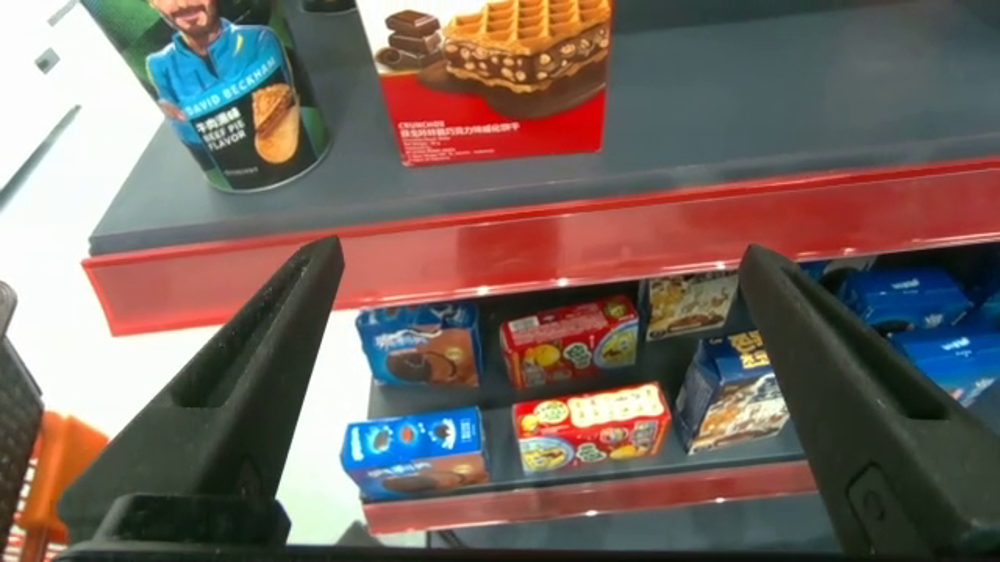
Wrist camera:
How far apart are the red pack at (571, 342) and the orange box at (578, 430) in real space, point to point in inches? Answer in a sentence.

A string stretched from the red pack at (571, 342) to the orange box at (578, 430) would measure 4.4 in.

What is the real-world size of the red pack at (571, 342) at its longest in inches? Answer in a sentence.

The object referred to as the red pack at (571, 342) is roughly 5.9 in long.

Hey, which is nearer the camera, the red pack at (571, 342) or the wafer box at (491, 64)? Answer in a sentence.

Of the red pack at (571, 342) and the wafer box at (491, 64), the shallower in depth is the wafer box.

wondering how long the orange box at (578, 430) is
[inches] Answer in a sentence.

In real life, the orange box at (578, 430) is about 5.6 in long.

